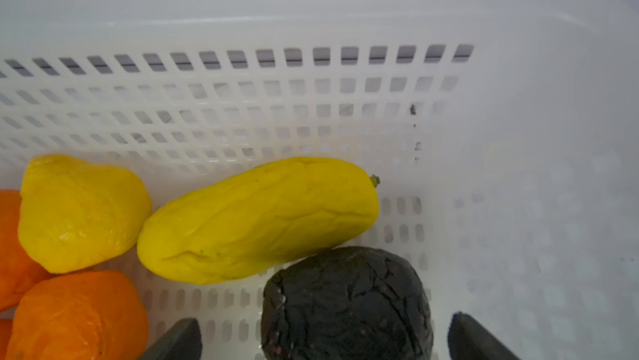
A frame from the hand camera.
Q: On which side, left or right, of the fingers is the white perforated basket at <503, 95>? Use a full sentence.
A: To line up with the white perforated basket at <503, 95>, the gripper must shift right.
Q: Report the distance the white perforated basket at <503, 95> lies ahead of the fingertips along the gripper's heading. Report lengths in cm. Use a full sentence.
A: The approach-axis offset between the TCP and the white perforated basket at <503, 95> is 5.1 centimeters.
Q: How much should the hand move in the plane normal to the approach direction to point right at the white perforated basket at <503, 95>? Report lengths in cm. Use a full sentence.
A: To center the white perforated basket at <503, 95> on the tool axis, the gripper moves 7.5 centimeters to the right and 6.3 centimeters up.
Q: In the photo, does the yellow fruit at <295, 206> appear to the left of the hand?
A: yes
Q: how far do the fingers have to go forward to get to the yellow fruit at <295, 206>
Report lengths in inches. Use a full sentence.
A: The forward distance from the fingertips along the approach axis to the yellow fruit at <295, 206> is 1.7 inches.
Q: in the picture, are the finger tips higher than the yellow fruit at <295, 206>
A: No.
